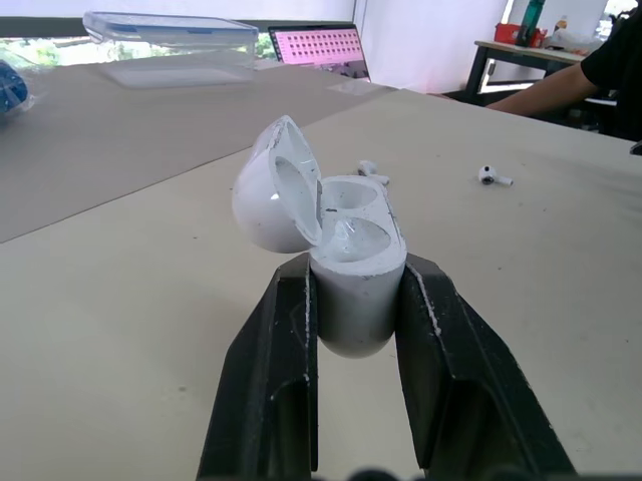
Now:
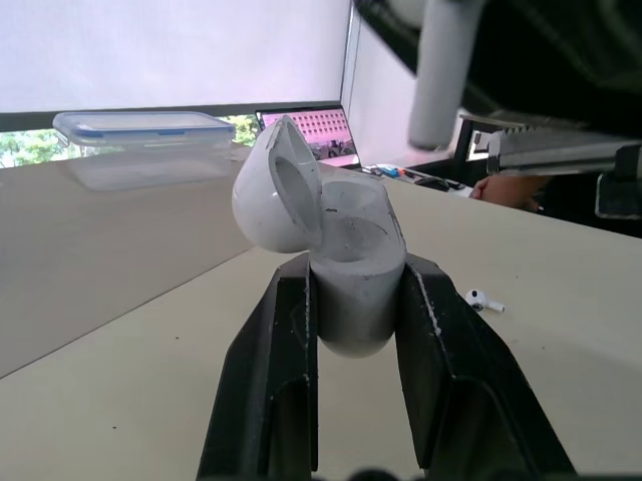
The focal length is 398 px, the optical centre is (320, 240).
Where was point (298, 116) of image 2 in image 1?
[311, 35]
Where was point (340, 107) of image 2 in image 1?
[353, 27]
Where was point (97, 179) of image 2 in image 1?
[133, 76]
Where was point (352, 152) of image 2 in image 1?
[364, 75]
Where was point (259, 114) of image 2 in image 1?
[272, 31]
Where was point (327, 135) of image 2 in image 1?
[340, 57]
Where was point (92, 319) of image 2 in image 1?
[158, 173]
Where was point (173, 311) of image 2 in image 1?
[224, 171]
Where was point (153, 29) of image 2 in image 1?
out of view
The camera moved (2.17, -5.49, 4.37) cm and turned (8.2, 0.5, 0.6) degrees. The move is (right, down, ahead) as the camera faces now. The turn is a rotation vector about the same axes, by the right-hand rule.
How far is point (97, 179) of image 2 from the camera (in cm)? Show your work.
Match in image 1: (133, 76)
Lens distortion: small
Without the rotation = (133, 76) rotated by (-8.2, -0.5, -0.6) degrees = (136, 141)
Parallax in x = 136 - 97 = 39 px
Pixels from centre = 136 - 320 = -184 px
Depth = (focal length × move right - pixels from centre × move ahead) / parallax = (398 × 2.17 - (-184) × 4.37) / 39 = (863.66 - (-804.08)) / 39 = 1667.74 / 39 = 42.8 cm
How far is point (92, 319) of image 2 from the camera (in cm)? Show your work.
Match in image 1: (158, 173)
Lens distortion: small
Without the rotation = (158, 173) rotated by (-8.2, -0.5, -0.6) degrees = (156, 232)
Parallax in y = 232 - 319 = -87 px
Pixels from centre = 232 - 240 = -8 px
Depth = (focal length × move down - pixels from centre × move ahead) / parallax = (398 × (-5.49) - (-8) × 4.37) / (-87) = (-2185.02 - (-34.96)) / (-87) = -2150.06 / (-87) = 24.7 cm
